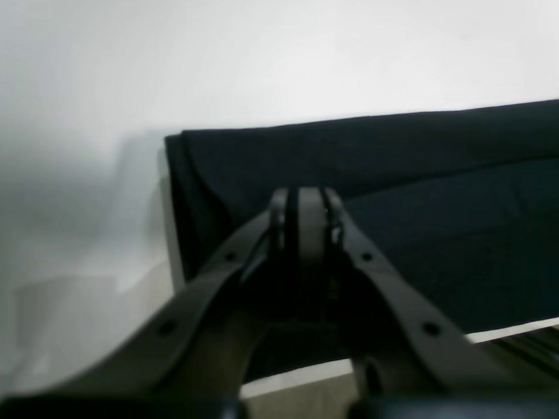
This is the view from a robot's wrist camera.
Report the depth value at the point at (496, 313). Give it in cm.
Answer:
23.1
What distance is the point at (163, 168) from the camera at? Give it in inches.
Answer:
7.9
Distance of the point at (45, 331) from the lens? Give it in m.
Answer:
0.196
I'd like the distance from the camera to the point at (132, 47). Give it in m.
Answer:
0.191
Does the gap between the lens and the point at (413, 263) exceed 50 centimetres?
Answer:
no
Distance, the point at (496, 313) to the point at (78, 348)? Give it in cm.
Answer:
29.2
